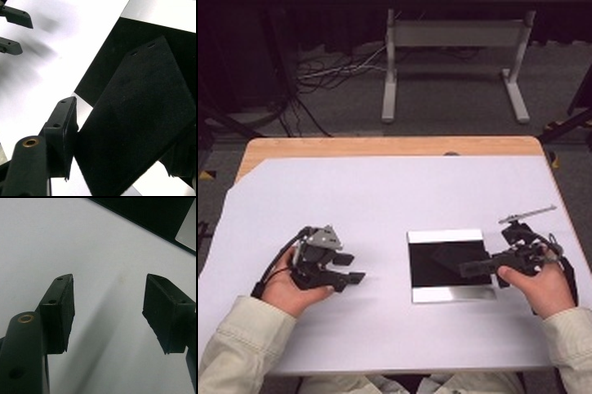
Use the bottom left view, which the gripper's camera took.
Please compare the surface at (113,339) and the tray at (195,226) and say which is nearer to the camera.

The surface at (113,339).

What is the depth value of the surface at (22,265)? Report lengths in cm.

15.1 cm.

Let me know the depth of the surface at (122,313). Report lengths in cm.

14.6 cm.

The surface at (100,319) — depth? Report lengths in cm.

14.2 cm.

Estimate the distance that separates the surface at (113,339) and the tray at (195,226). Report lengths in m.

0.159 m.

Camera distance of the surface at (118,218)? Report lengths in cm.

18.6 cm.

